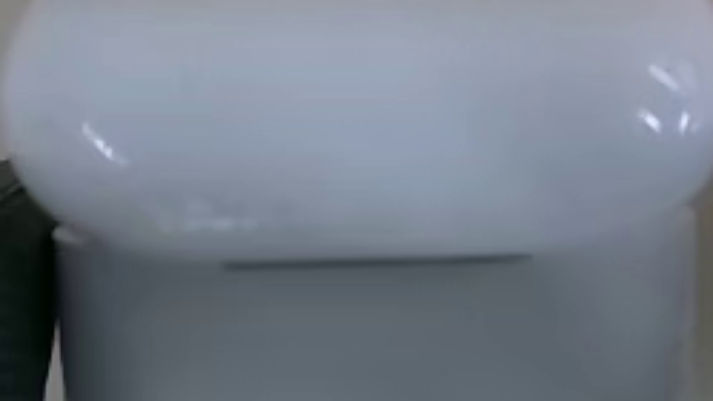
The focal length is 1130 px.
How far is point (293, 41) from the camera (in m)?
0.073
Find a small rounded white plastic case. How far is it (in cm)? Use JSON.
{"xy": [367, 196], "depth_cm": 7.5}
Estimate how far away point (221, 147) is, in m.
0.076
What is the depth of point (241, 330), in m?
0.081
